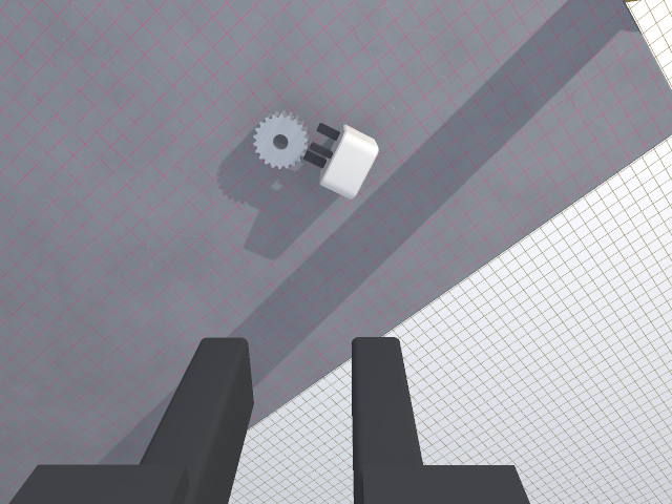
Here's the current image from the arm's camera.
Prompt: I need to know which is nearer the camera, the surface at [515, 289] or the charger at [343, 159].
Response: The charger at [343, 159] is the nearer one.

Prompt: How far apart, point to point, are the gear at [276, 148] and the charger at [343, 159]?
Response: Roughly 5.2 centimeters.

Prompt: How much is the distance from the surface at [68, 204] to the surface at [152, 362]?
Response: Somewhere around 15.3 centimeters.

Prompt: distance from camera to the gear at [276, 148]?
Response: Looks like 34.0 centimeters.

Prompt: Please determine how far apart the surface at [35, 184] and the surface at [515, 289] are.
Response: The distance is about 112.2 centimeters.

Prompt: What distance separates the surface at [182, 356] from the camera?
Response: Around 43.1 centimeters.

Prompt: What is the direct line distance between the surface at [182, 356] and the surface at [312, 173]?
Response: I get 20.2 centimeters.

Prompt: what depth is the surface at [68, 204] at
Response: 37.7 centimeters or so.

